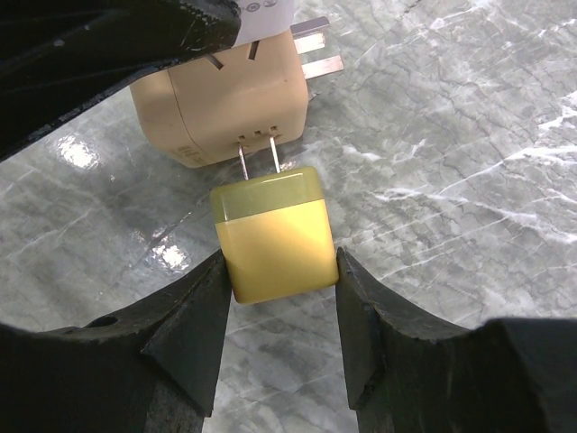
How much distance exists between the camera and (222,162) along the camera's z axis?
0.172 metres

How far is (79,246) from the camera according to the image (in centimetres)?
16.9

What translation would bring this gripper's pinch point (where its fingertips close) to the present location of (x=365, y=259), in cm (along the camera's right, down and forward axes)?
(3.9, 0.3, 2.3)

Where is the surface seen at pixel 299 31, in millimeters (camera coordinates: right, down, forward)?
(2, -77, 148)

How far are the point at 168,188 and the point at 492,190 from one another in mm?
159

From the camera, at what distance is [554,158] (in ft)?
0.575

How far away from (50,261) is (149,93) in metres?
0.107

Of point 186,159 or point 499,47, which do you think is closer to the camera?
point 186,159

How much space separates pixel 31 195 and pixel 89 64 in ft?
0.409

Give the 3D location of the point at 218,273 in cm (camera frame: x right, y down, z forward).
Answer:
(-2.6, 2.0, 12.2)

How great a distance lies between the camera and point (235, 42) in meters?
0.109

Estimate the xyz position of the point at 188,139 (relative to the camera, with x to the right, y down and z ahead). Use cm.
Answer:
(-3.7, -2.6, 12.3)

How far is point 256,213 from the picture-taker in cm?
12.7

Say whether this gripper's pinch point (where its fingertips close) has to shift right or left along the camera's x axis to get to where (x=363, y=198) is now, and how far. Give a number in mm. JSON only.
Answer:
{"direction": "right", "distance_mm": 39}

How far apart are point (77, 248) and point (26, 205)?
3.2 centimetres

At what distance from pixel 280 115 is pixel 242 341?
10.8cm

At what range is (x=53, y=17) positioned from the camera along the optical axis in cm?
6.4

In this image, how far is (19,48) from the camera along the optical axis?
65 millimetres

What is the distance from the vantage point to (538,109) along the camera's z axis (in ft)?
0.576

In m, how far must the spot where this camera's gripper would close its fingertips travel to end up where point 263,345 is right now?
0.050

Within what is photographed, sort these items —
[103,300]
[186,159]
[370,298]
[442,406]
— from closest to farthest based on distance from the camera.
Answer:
[442,406], [370,298], [186,159], [103,300]

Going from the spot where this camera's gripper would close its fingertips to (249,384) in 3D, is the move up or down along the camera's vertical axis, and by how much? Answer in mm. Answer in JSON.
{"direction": "down", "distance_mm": 63}

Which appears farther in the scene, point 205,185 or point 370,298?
point 205,185

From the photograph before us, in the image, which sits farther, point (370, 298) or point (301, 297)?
point (301, 297)

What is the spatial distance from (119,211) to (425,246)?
15.0 cm

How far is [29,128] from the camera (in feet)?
0.262

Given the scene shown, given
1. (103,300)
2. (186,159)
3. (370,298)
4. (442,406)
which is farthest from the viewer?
(103,300)
